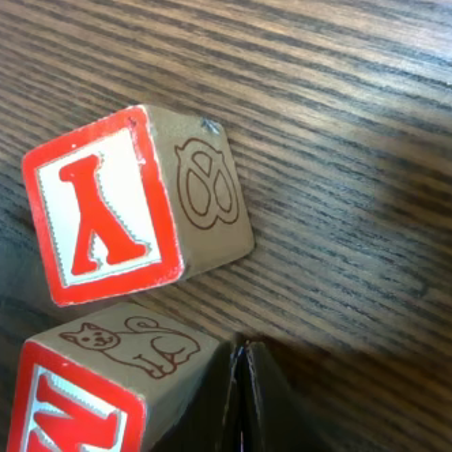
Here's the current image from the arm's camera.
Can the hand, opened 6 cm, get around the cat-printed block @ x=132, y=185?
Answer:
Yes.
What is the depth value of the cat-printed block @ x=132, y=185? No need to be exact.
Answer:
Estimated at 7 cm.
